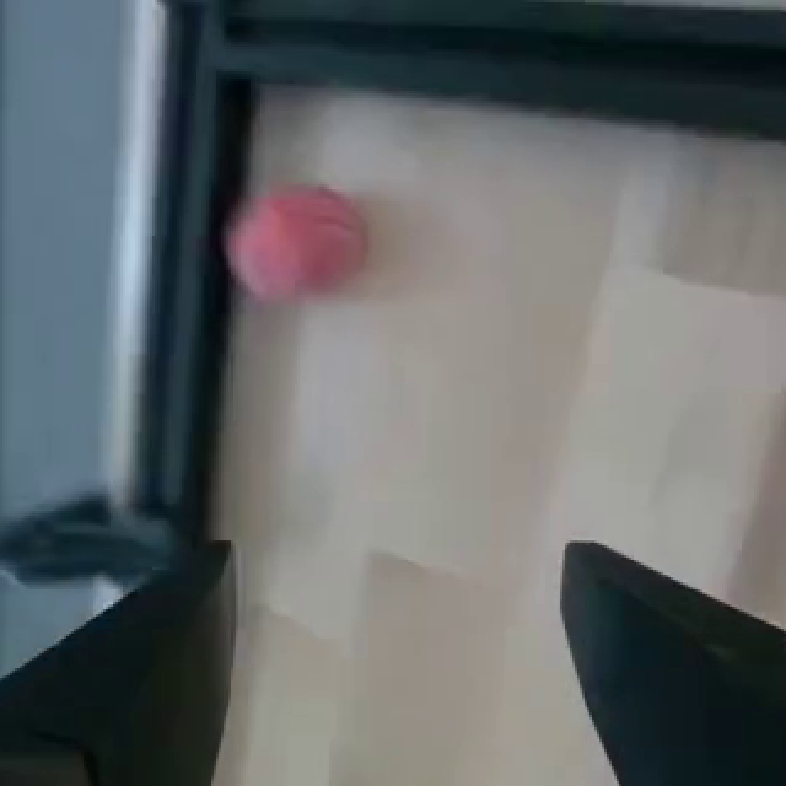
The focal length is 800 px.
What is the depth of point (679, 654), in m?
0.078
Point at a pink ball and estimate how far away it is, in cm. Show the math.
Location: (295, 234)
Edges: (228, 257), (362, 226)
Span in the image = √((362 - 228)² + (257 - 226)²) = 138 px
True span ≈ 3.5 cm
Distance from the camera = focal length · true span / span in the image = 800 · 3.5 / 138 = 20.3 cm
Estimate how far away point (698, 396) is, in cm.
17.8
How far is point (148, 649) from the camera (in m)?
0.072
